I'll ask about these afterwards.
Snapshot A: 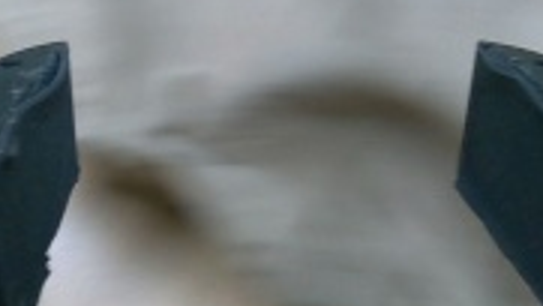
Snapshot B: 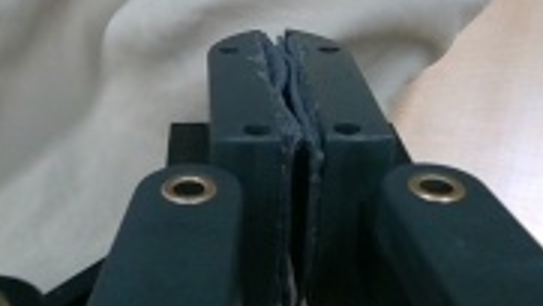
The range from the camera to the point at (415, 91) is 21 cm.
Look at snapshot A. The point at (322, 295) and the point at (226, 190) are 4 cm apart.
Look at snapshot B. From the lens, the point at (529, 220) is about 19 cm away.
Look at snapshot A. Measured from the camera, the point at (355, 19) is 22 cm away.
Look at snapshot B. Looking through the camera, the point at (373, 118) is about 9 cm away.
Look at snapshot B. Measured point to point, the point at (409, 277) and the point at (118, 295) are 3 cm apart.
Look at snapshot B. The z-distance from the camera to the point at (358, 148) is 9 cm.
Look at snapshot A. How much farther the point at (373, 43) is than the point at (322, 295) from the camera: 4 cm.
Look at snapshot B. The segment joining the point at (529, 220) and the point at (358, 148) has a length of 12 cm.
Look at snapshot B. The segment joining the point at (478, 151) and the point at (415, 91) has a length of 3 cm.
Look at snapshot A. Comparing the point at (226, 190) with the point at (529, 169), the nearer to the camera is the point at (529, 169).
